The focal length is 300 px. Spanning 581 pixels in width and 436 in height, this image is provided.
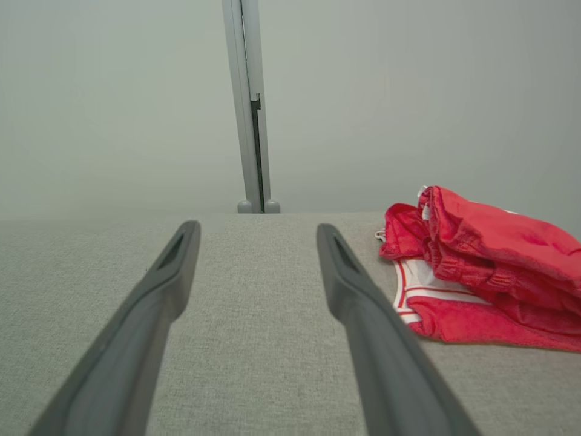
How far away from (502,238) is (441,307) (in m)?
0.078

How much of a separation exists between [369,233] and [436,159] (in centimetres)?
39.9

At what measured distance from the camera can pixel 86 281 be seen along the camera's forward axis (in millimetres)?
327

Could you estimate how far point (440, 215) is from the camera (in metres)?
0.280

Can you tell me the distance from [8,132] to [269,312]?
2.942ft

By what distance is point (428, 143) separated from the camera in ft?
2.251

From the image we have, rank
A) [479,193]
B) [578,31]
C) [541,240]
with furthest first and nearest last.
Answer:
1. [479,193]
2. [578,31]
3. [541,240]

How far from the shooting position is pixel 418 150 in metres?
0.694

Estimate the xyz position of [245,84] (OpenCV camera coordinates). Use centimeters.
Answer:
(-9.8, -29.1, 63.8)

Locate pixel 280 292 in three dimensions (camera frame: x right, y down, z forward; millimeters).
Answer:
(-10, 76, 308)

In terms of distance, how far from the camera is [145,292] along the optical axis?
0.074m

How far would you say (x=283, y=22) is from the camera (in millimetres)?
576

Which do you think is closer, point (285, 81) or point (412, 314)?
point (412, 314)

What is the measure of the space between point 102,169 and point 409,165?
0.773m

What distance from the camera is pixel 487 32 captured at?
1.886 ft

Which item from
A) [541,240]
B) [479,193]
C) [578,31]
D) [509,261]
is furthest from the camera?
[479,193]

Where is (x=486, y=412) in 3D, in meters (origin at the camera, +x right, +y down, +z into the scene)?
(0.135, 0.134, 0.212)

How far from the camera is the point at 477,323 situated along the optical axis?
0.263 metres

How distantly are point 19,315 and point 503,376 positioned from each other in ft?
1.469

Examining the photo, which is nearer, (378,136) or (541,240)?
(541,240)

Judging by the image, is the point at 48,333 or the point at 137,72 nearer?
the point at 48,333

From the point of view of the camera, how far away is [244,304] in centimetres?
29.3

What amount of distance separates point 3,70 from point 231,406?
2.982ft
